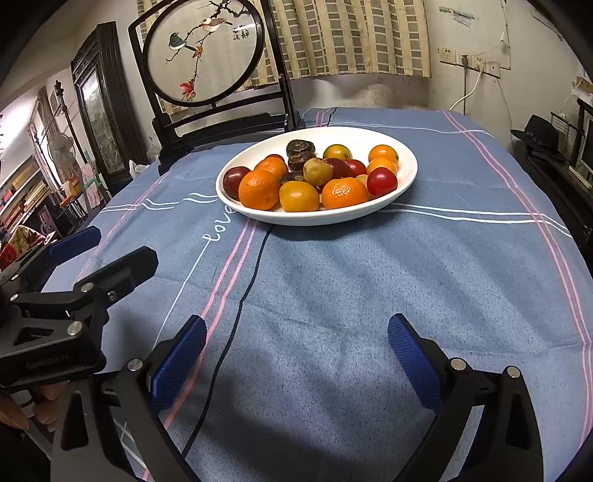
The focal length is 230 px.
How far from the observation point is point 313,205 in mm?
208

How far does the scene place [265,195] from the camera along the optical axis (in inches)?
8.84

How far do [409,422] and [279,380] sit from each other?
0.287 feet

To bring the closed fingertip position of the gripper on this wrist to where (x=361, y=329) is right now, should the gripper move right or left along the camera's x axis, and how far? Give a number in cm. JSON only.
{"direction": "right", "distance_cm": 4.2}

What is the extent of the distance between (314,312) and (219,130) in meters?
0.48

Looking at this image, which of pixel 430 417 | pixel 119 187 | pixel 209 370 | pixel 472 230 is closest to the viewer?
pixel 430 417

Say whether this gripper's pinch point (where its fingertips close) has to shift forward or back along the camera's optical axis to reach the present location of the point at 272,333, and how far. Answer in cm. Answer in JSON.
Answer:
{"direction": "forward", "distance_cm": 2.7}

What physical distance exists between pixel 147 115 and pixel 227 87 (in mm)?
1344

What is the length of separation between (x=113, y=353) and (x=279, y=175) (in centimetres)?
27.1

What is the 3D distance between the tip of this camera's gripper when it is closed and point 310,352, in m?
0.03

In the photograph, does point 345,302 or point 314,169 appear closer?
point 345,302

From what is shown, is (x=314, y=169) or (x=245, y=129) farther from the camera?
(x=245, y=129)

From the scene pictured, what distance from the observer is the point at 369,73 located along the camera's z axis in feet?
2.44

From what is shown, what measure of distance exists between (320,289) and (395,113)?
55.0cm

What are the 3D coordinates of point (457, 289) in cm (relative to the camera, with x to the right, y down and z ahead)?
(12.6, 2.9, 14.7)

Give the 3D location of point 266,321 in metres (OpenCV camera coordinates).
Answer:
(-0.023, 0.051, 0.164)

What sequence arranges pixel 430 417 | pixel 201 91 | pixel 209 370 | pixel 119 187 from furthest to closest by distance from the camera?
pixel 119 187
pixel 201 91
pixel 209 370
pixel 430 417

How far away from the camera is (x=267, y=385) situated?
129 mm

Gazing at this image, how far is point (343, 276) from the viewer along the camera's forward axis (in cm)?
18.1

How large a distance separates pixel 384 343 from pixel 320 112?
0.59 metres

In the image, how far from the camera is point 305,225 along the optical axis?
0.672 ft

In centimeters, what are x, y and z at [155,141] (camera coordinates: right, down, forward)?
(-104.4, -81.1, 129.5)

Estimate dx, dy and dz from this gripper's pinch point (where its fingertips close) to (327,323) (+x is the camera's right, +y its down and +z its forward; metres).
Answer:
(0.020, 0.013, 0.026)

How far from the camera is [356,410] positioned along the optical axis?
0.356ft

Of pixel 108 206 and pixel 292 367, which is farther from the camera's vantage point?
pixel 108 206

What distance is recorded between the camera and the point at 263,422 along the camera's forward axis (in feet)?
0.36

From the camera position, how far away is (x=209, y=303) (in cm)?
18.6
